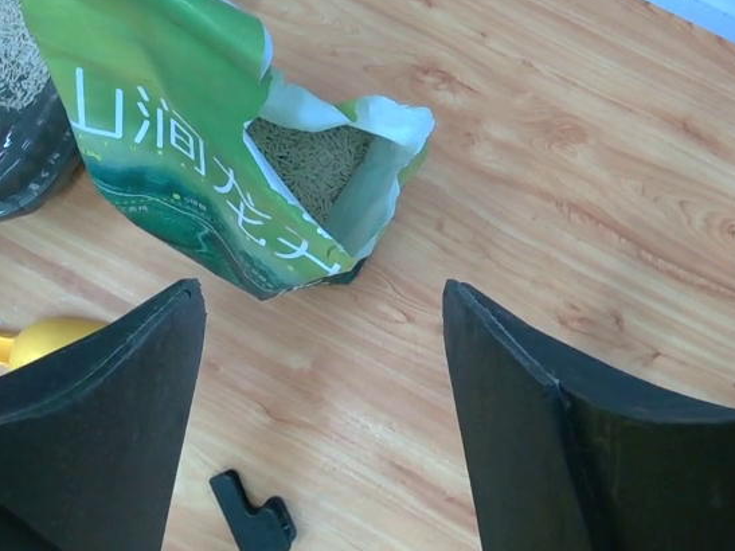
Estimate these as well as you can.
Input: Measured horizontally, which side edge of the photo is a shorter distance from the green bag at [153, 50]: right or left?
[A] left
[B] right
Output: A
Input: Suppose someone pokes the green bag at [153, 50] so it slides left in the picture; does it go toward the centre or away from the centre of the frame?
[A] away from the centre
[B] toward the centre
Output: A
